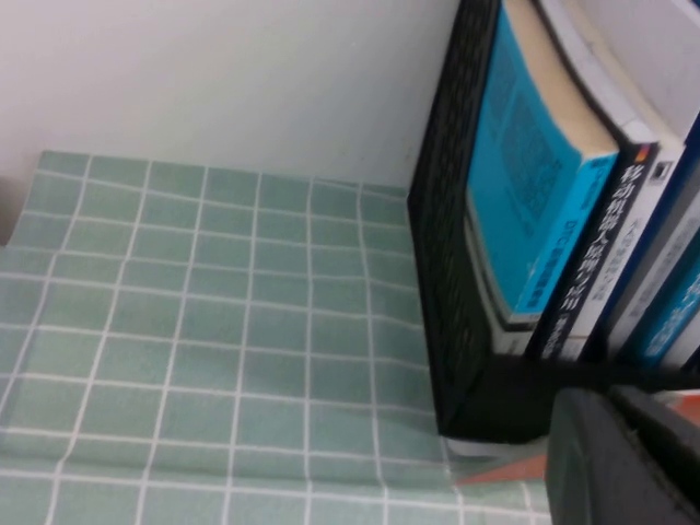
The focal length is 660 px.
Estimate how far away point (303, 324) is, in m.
0.559
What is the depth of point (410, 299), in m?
0.605
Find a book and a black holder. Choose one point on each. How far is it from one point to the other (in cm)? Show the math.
Book: pixel (545, 152), depth: about 35.0 cm
Black holder: pixel (492, 396), depth: about 46.0 cm
Difference across the image: about 14.9 cm
Depth difference = 46.0 - 35.0 = 11.0 cm
Distance = sqrt(difference across the image^2 + depth difference^2) = sqrt(14.9^2 + 11.0^2) = 18.5 cm
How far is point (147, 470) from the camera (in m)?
0.437
